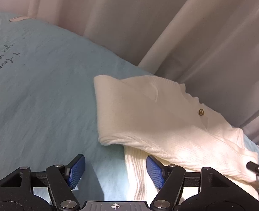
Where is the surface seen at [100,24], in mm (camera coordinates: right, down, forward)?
(-69, -210, 360)

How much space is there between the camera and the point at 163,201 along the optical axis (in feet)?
0.193

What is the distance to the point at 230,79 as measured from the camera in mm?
423

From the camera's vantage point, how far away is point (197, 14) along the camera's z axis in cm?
30.3

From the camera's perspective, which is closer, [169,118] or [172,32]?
[169,118]

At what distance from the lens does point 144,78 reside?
0.315 meters

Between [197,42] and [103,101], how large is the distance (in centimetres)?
33.5

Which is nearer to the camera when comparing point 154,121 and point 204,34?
point 154,121

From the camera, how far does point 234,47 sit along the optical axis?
35.3cm

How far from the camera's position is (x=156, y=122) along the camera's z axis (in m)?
0.193

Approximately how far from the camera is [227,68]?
40.3 centimetres

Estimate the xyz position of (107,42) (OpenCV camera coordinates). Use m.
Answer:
(-0.058, -0.171, 0.399)

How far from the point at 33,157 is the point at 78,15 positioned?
1.200ft

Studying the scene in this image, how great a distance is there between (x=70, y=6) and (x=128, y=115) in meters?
0.348

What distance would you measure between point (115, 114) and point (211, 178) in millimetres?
117

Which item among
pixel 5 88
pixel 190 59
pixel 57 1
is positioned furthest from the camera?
pixel 190 59

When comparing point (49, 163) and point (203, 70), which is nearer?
point (49, 163)

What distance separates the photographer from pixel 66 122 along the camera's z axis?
0.176 metres

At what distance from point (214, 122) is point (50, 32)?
1.534 ft

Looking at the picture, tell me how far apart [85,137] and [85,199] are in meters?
0.072

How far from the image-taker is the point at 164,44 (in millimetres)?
369

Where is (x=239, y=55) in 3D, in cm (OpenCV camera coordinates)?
(32.9, -15.5, 36.3)

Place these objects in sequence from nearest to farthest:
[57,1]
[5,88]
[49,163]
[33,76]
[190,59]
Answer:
[49,163] < [5,88] < [33,76] < [57,1] < [190,59]
